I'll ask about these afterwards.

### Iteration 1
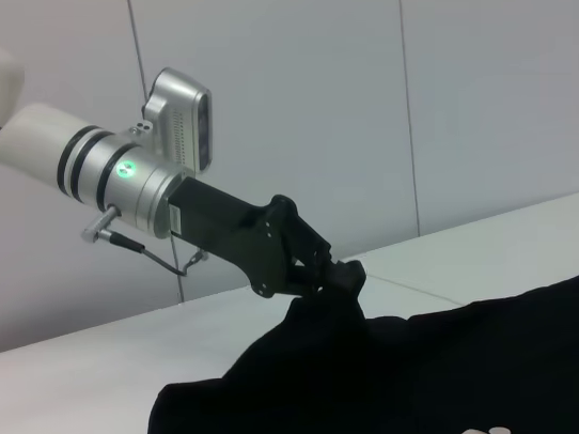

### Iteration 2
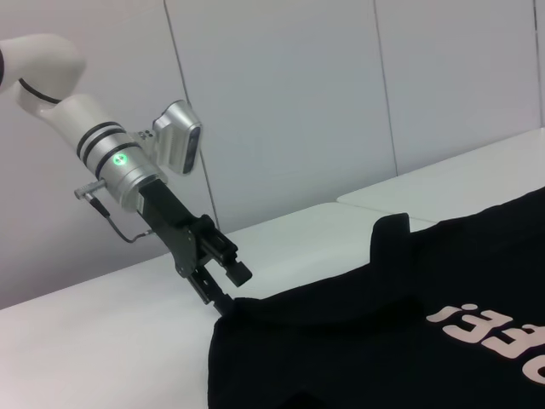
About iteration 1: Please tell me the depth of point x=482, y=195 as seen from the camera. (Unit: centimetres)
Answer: 106.8 cm
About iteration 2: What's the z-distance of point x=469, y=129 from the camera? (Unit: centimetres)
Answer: 111.7 cm

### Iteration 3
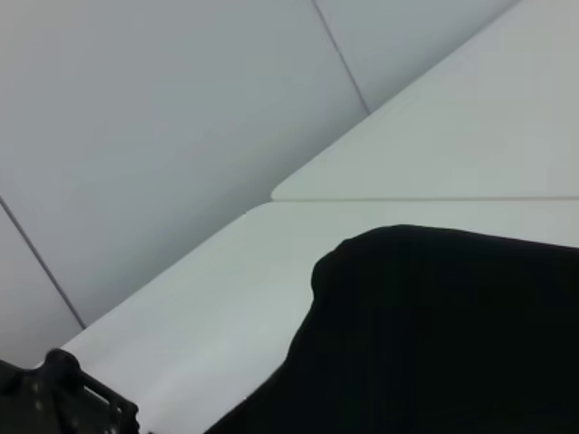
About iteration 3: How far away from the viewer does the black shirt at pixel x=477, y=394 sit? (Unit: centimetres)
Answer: 41.6 cm

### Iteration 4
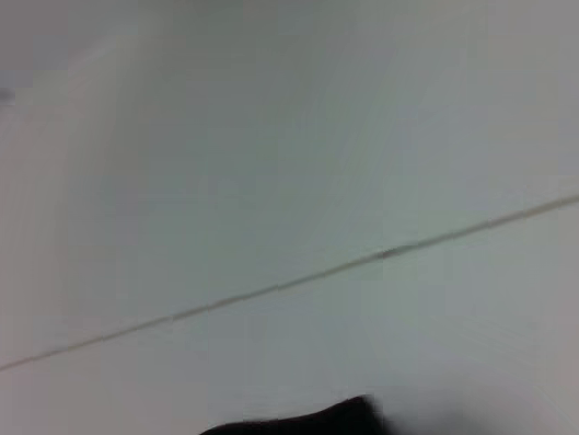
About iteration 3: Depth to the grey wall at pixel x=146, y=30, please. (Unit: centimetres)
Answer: 84.8 cm

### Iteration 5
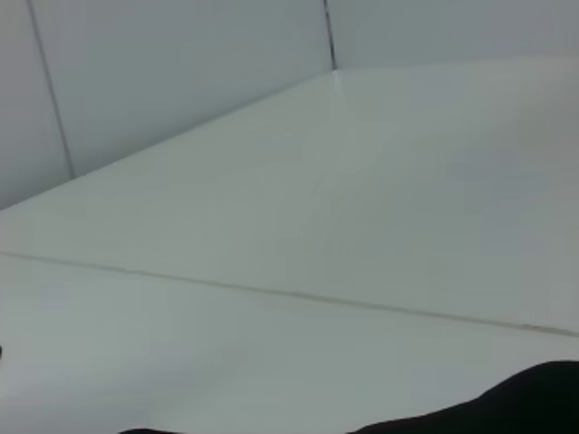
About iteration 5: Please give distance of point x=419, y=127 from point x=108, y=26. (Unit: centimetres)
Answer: 33.3 cm
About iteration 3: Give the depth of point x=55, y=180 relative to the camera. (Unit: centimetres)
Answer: 81.9 cm
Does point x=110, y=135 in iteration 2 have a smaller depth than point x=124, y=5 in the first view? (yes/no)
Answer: yes
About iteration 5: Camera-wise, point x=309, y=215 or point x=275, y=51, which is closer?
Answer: point x=309, y=215
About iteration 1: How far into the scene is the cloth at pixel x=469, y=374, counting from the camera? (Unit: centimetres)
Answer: 51.8 cm
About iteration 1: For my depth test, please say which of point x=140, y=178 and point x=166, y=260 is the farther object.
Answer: point x=166, y=260
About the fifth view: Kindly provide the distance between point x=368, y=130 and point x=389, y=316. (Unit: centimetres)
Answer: 43.6 cm
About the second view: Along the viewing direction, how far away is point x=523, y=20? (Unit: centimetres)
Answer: 110.8 cm
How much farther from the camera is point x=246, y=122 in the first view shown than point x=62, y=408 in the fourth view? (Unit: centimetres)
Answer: 44.4 cm
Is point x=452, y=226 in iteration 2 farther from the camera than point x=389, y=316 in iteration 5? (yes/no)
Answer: yes
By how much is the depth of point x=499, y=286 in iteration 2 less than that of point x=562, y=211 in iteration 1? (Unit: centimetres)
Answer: 54.0 cm
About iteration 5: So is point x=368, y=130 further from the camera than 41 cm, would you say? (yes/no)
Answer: yes
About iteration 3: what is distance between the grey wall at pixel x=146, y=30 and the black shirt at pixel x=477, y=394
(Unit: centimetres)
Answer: 55.5 cm
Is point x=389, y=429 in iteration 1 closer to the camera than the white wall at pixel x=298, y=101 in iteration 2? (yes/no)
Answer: yes
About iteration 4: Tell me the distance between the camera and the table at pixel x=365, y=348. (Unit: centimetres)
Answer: 33.1 cm
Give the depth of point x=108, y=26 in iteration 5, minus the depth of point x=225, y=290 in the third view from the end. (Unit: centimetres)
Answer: 32.1 cm
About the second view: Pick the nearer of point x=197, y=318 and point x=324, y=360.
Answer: point x=324, y=360
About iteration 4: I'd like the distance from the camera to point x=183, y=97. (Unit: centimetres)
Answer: 65.4 cm
